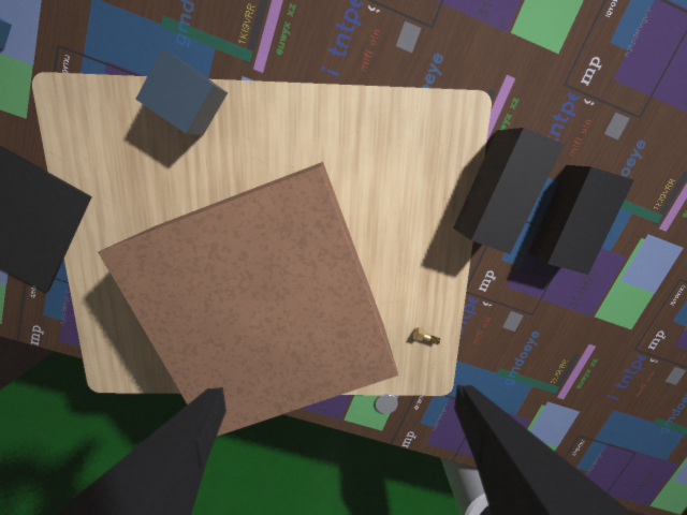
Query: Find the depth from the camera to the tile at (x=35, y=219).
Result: Approximately 34.4 centimetres.
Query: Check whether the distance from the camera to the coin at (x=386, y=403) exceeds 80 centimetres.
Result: No.
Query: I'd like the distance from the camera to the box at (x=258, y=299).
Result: Approximately 27.9 centimetres.
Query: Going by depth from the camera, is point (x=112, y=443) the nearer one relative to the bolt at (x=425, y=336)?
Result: No.
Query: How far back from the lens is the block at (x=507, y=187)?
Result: The camera is 30.4 centimetres from the block at (x=507, y=187).
